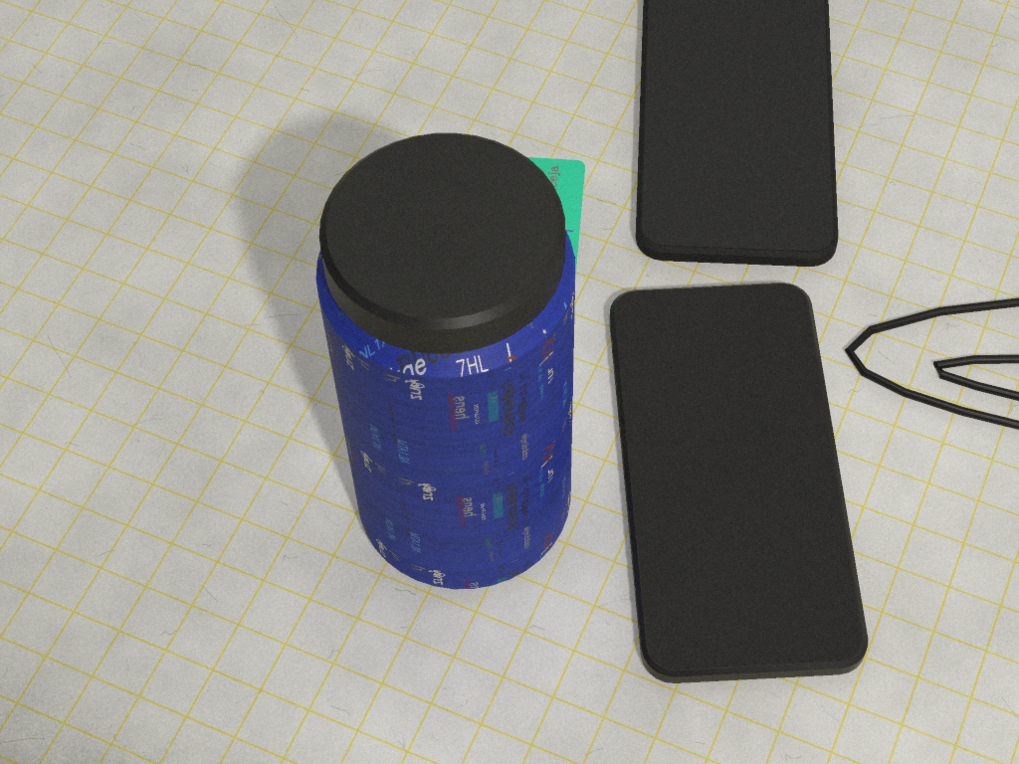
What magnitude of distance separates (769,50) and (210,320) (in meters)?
0.235

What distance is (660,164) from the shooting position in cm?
65.6

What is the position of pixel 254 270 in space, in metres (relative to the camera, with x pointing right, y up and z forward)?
(-0.091, 0.040, 0.644)

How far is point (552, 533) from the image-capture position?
569 millimetres

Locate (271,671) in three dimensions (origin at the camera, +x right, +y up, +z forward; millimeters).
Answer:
(-74, -90, 561)

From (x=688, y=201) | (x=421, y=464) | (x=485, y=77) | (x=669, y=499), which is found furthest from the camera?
(x=485, y=77)

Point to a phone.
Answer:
(733, 486)

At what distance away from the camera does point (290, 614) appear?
572mm

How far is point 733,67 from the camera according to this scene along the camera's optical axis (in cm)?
68.1

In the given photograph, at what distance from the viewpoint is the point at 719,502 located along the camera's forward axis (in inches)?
22.87

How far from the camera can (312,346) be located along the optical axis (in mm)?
626

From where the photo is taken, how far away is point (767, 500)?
1.906 feet

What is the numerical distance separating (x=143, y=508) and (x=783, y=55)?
0.962 feet

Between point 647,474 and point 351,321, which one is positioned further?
point 647,474

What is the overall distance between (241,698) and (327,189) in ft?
0.657

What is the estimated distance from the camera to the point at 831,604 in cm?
56.1

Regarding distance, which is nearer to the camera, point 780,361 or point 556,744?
point 556,744

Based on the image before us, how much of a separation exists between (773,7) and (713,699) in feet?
0.933
